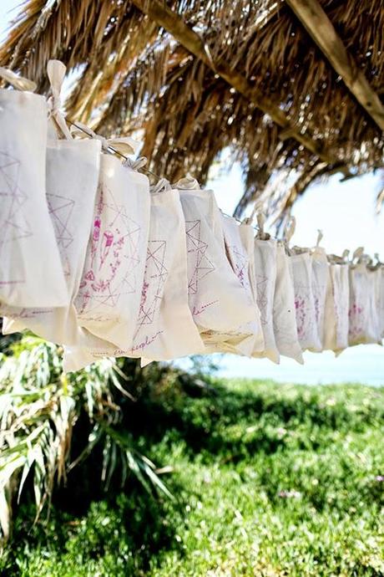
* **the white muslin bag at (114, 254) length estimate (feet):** 1.1
